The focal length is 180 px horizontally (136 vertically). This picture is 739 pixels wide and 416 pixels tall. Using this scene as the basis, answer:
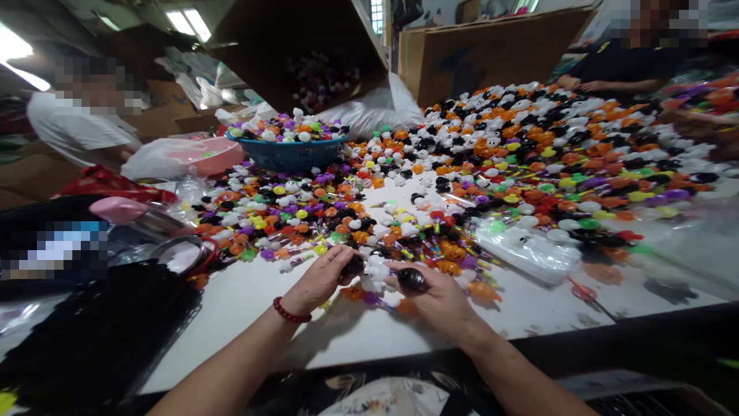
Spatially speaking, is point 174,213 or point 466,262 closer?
point 466,262

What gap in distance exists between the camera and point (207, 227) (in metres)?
0.513

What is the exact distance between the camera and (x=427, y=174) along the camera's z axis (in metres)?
0.682

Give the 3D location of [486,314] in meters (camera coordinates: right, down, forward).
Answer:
(0.221, 0.254, 0.330)

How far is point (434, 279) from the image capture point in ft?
0.752

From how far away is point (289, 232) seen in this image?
1.549 feet

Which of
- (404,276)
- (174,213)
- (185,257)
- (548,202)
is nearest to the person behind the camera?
(404,276)

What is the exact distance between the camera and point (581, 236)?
0.404 meters

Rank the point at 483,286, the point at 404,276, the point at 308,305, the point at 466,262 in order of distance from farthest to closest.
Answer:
the point at 466,262 → the point at 483,286 → the point at 308,305 → the point at 404,276

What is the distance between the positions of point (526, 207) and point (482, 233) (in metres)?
0.138

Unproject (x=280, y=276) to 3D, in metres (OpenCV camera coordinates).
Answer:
(-0.196, 0.211, 0.430)

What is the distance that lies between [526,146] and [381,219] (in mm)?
503

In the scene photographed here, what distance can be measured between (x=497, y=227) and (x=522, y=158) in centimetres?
33.2

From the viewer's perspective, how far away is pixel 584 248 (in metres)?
0.393

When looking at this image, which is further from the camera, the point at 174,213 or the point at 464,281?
the point at 174,213

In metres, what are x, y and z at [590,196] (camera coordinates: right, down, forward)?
(0.519, -0.036, 0.419)

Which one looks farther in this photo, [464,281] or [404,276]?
[464,281]

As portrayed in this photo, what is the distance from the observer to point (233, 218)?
0.474 metres

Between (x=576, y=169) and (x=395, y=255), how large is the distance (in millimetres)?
542

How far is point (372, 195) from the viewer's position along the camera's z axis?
618 millimetres

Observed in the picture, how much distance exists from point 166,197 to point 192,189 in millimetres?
115

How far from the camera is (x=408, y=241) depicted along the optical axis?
1.305 feet

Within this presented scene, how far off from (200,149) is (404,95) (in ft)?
2.934
